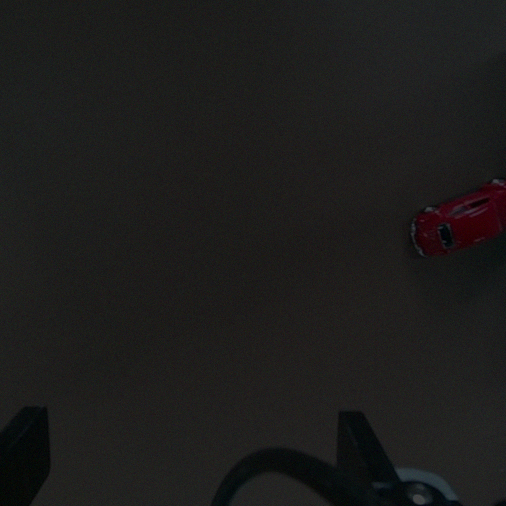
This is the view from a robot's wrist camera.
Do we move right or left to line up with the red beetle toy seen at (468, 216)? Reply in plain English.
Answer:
Easy: right.
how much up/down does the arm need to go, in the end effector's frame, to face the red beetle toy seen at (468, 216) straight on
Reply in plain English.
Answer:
Nudge it 53 millimeters up.
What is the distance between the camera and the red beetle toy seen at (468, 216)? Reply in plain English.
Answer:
Close to 380 millimeters.
